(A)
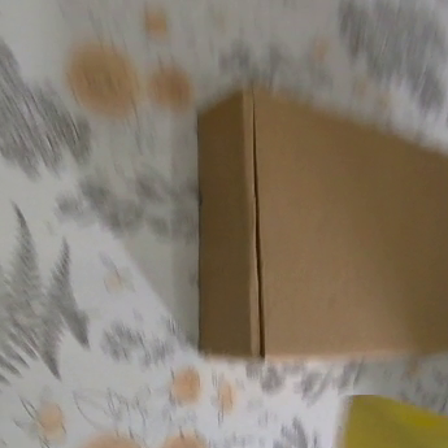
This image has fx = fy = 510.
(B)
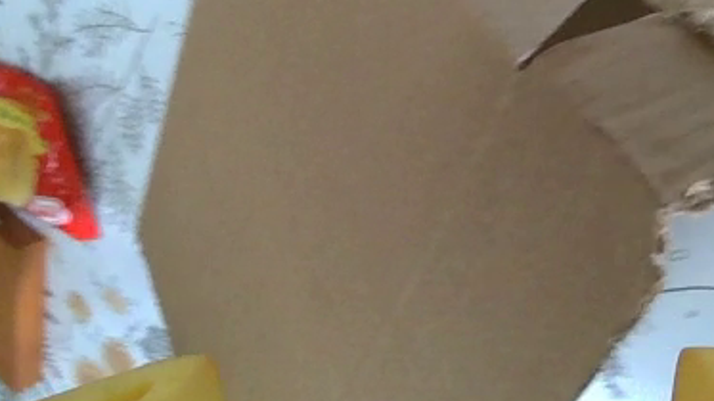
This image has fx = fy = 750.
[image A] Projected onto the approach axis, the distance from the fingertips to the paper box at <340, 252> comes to 0.174 m.
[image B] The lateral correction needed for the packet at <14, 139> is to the left.
